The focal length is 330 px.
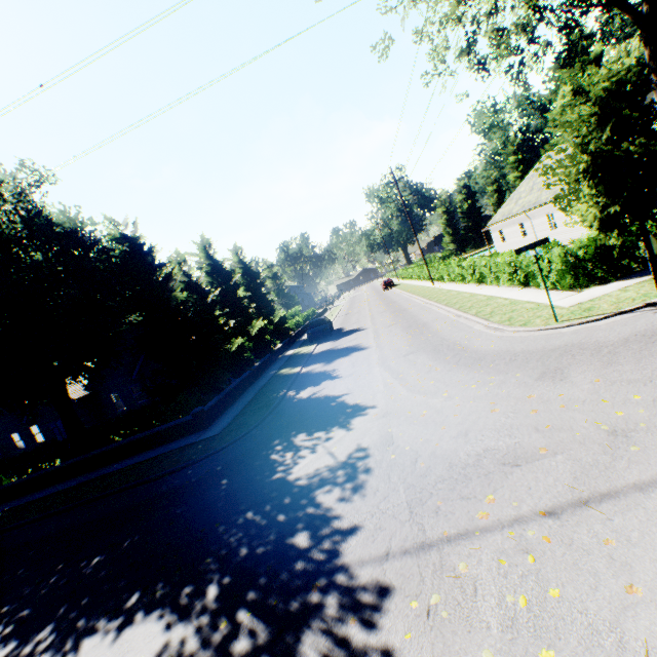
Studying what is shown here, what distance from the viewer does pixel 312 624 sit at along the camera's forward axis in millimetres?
3850

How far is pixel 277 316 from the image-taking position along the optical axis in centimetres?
3281

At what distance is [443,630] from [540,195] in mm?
34027

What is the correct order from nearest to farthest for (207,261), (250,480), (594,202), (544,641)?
1. (544,641)
2. (250,480)
3. (594,202)
4. (207,261)

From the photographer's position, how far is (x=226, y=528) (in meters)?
6.44

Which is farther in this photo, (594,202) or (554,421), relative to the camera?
(594,202)

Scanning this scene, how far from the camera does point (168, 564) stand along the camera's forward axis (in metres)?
6.06

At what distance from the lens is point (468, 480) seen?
5094mm

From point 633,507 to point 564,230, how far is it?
95.9ft

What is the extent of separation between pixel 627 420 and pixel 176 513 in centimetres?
918

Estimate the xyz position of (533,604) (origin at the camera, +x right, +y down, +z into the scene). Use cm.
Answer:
(198, 266, 317)

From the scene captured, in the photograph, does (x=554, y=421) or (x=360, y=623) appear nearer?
(x=360, y=623)

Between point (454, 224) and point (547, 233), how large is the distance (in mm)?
35533

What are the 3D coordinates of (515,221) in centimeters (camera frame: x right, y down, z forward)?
(1887, -1081, 3309)

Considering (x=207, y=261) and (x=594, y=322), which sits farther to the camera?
(x=207, y=261)

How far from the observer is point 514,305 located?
44.1 ft

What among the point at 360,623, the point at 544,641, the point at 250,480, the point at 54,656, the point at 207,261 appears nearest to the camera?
the point at 544,641

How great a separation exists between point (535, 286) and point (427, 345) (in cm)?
582

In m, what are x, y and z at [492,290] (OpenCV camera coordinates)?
(9.19, -2.16, 18.44)

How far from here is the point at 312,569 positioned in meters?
4.64

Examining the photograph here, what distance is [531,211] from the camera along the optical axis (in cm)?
2988

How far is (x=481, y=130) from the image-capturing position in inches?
2648

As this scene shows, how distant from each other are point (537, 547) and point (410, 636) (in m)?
1.69
